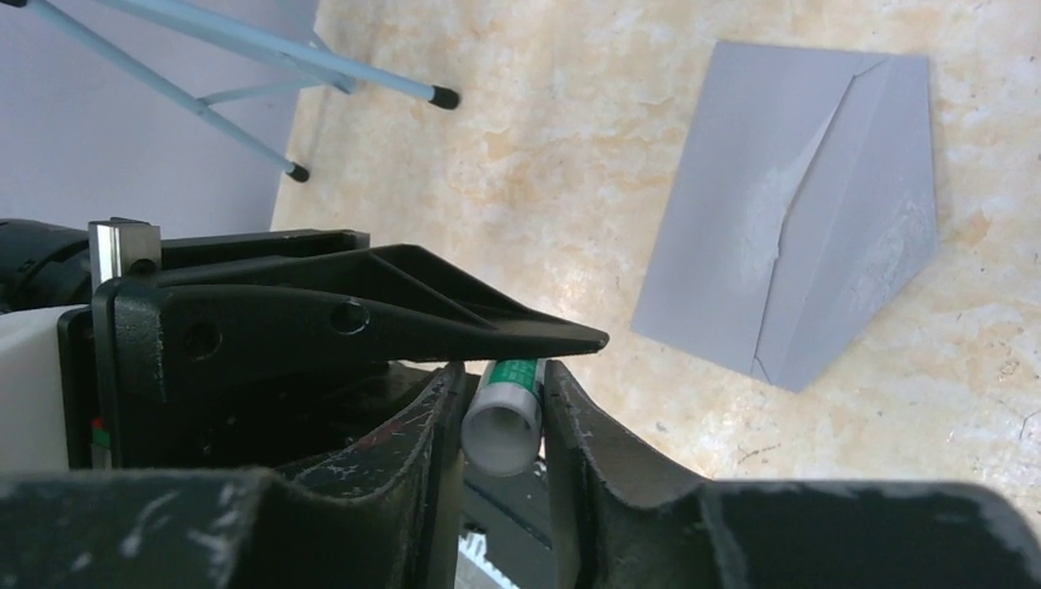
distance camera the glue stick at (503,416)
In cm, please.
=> 12.7 centimetres, roughly.
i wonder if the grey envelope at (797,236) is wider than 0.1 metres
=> yes
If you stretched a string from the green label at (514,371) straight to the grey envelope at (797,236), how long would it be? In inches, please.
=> Just about 11.3 inches.
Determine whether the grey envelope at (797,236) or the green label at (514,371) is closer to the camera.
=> The closer one is the green label.
